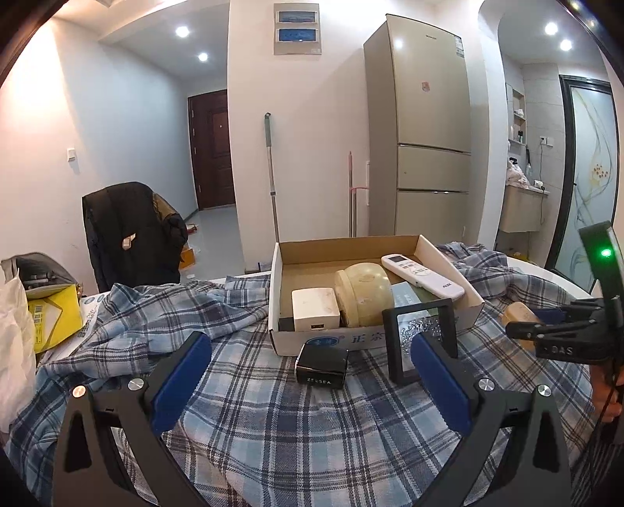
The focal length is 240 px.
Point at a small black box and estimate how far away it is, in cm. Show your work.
Location: (319, 365)
Edge pixels: (295, 361), (346, 369)
Size in the image = sqrt((346 - 295)^2 + (369 - 361)^2) = 52 px
Physical size ≈ 4.1 cm
Depth = focal length * physical size / size in the image = 240 * 4.1 / 52 = 18.9 cm
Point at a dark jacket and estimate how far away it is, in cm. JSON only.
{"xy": [137, 236], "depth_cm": 104.2}
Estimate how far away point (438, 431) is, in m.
0.137
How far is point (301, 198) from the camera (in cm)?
160.5
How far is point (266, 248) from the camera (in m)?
1.743
